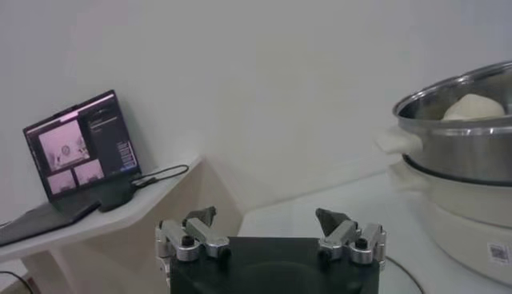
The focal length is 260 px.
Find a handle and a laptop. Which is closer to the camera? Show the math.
Handle: pixel (395, 141), depth: about 35.3 cm
Laptop: pixel (81, 148), depth: about 76.2 cm
Comparison: 35.3 < 76.2
Closer to the camera: handle
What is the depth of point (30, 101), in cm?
78.8
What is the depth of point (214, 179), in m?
0.759
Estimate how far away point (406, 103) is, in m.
0.430
